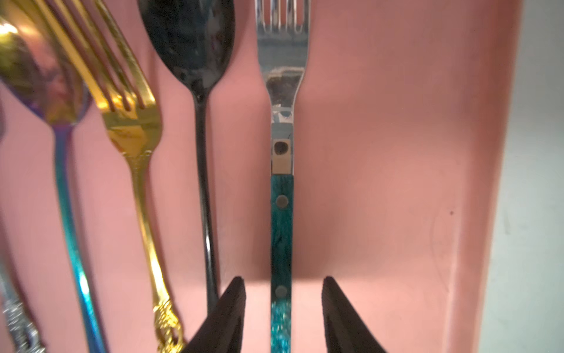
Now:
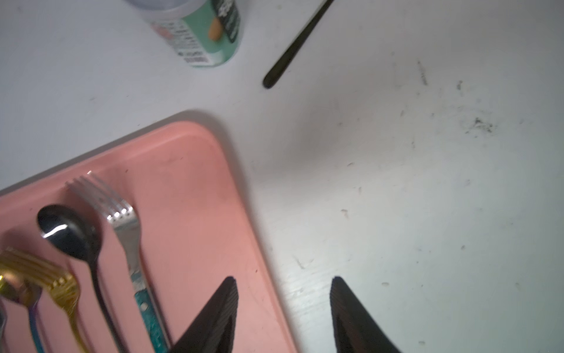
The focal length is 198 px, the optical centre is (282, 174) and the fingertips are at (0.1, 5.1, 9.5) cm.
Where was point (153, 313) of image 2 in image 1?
[289, 217]
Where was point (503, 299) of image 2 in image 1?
out of view
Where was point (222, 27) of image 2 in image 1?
out of view
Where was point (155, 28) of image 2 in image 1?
out of view
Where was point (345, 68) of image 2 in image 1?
out of view
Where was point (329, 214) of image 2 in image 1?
out of view
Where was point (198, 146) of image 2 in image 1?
out of view
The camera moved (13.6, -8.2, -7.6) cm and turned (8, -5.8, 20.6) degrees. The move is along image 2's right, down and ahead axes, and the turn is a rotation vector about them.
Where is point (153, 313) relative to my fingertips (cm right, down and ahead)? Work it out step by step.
Match in image 1: (289, 217)
Lens distortion: small
With the camera's turn undone = (289, 217) rotated by (-8, 5.8, -20.6) degrees = (330, 238)
Parallax in x = 330 - 153 = 177 px
Pixels from centre = 330 - 282 = 48 px
Depth = (focal length · move right - pixels from centre · move ahead) / parallax = (198 · 13.6 - 48 · (-7.6)) / 177 = (2692.8 - (-364.8)) / 177 = 3057.6 / 177 = 17.3 cm
Right of the camera ≈ -11.3 cm
Down from the camera ≈ 11.3 cm
From the fingertips = (right, down, depth) - fingertips = (-11.3, 11.3, 17.3) - (0.1, 5.1, 9.5) = (-11.4, 6.2, 7.8) cm
Between the fingers? no
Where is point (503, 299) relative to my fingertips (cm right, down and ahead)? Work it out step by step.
Match in image 1: out of view, so can't triangulate
Depth by eye ≈ 17.4 cm
Right of the camera ≈ 19.5 cm
Down from the camera ≈ 10.2 cm
From the fingertips = (right, down, depth) - fingertips = (19.5, 10.2, 17.4) - (0.1, 5.1, 9.5) = (19.4, 5.1, 7.9) cm
Between the fingers? no
